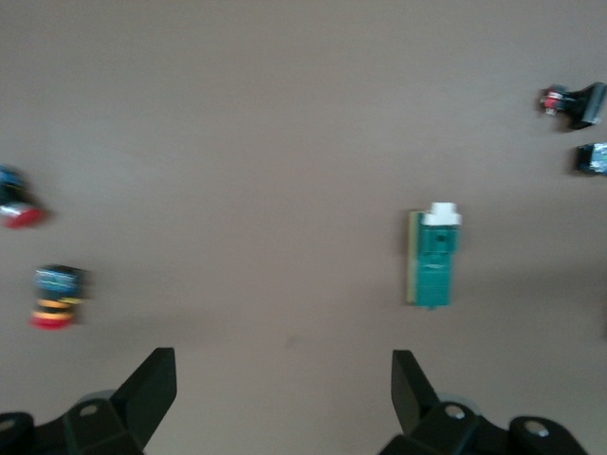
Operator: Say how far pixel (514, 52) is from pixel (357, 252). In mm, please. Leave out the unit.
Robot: 328
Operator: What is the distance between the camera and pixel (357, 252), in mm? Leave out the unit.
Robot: 486
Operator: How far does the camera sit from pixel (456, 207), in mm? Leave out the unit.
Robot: 487
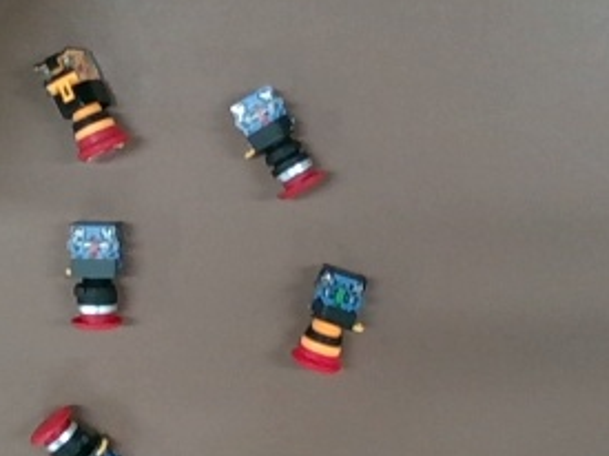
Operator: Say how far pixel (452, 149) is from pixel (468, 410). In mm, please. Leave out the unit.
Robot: 204
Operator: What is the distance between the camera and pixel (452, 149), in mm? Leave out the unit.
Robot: 641
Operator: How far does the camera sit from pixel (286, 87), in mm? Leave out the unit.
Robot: 630
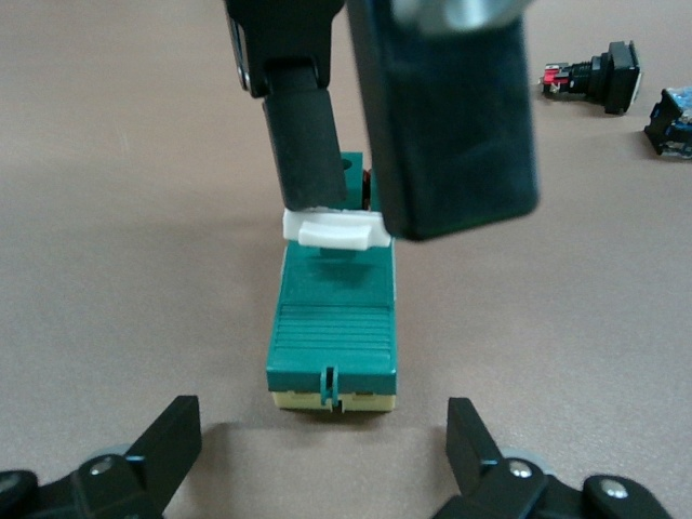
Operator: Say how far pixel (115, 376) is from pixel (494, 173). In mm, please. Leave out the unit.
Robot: 159
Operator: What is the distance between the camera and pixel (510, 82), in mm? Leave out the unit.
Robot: 80
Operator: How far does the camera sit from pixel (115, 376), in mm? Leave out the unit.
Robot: 165
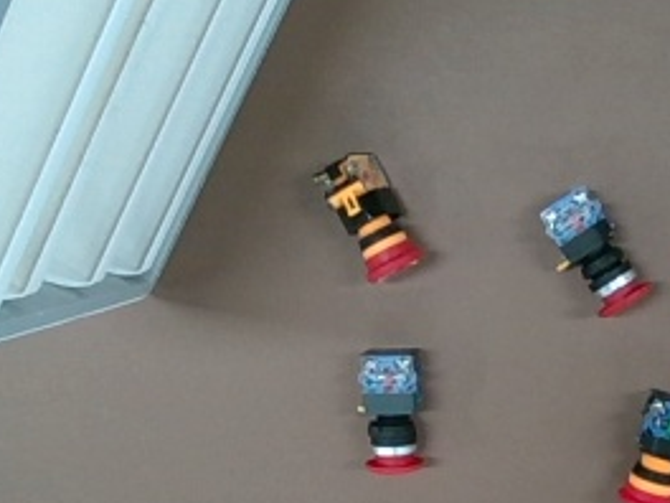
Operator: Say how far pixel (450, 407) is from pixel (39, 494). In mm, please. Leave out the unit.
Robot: 295
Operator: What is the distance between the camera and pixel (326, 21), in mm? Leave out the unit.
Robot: 641
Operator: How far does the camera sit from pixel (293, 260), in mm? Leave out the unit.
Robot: 658
